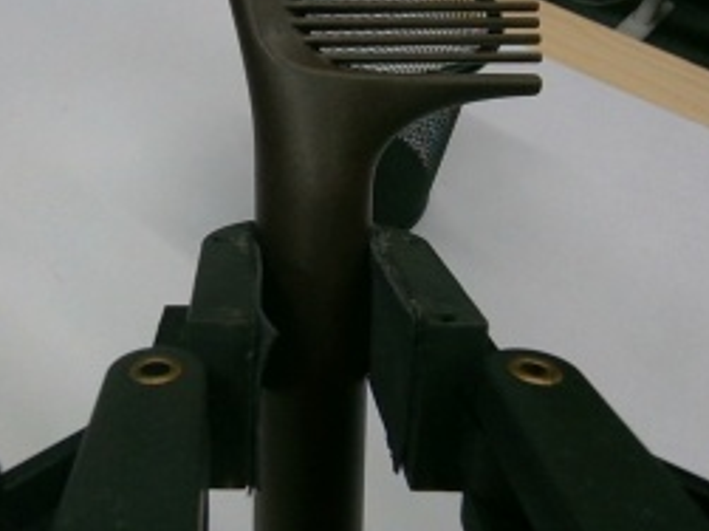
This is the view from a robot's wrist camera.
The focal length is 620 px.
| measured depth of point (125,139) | 0.303 m. |
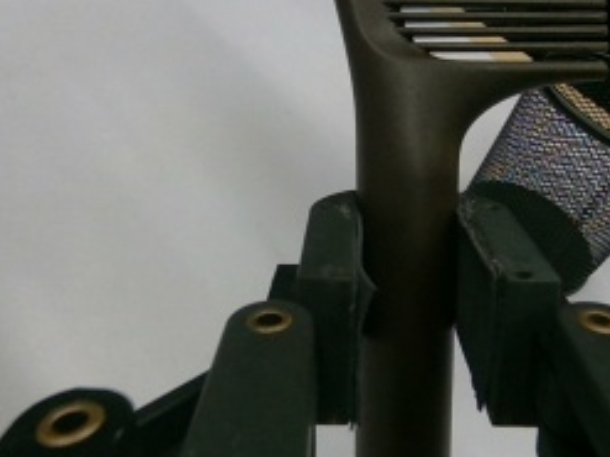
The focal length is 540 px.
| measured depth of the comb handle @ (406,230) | 0.079 m. |
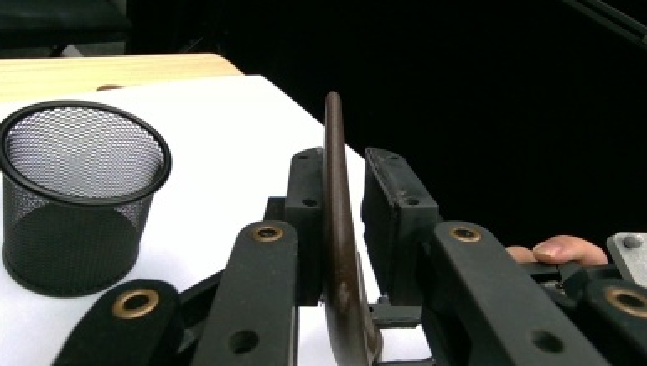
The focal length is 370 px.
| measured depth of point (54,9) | 0.856 m. |
